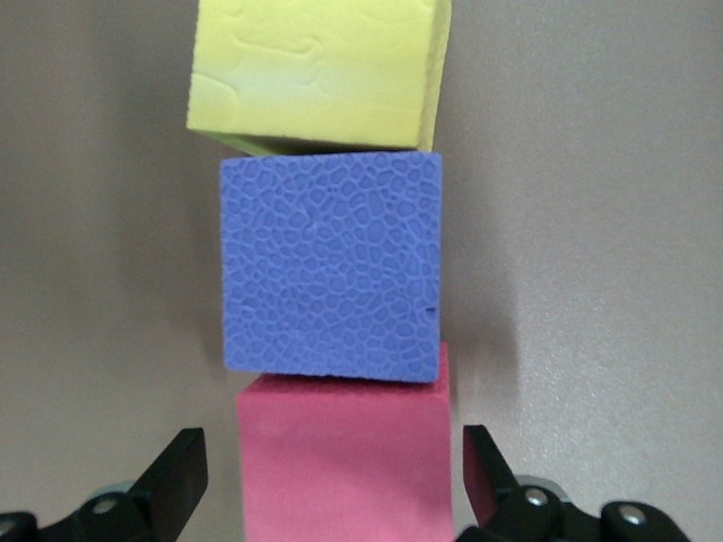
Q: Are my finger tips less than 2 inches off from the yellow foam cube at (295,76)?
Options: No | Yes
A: No
